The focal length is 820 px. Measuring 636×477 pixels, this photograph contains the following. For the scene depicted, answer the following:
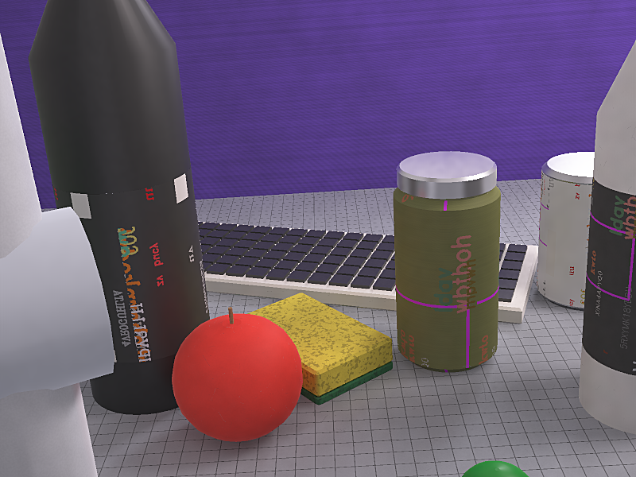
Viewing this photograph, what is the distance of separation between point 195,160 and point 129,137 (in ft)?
1.638

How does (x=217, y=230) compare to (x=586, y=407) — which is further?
(x=217, y=230)

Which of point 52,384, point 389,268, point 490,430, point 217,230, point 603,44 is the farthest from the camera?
point 603,44

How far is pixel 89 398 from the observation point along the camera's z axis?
1.855 feet

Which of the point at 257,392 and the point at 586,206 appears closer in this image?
the point at 257,392

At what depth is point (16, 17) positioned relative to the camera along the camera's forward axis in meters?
0.911

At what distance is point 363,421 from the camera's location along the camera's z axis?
1.705 feet

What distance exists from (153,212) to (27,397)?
0.210 m

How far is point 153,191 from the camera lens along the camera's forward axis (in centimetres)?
49.4

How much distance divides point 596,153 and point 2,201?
32.3cm

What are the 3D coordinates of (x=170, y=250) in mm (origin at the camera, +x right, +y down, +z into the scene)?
(-93, 7, 512)

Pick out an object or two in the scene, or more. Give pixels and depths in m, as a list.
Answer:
- jar (447, 259): 0.530 m
- sponge (330, 346): 0.561 m

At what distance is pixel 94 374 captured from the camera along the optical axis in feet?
1.026

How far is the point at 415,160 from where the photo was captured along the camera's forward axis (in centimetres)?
55.6

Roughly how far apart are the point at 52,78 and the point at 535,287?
1.378ft

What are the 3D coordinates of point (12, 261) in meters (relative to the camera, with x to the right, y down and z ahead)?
(-0.108, 0.008, 0.289)

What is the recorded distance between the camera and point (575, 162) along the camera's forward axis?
0.634 meters

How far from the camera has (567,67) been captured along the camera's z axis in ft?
3.069
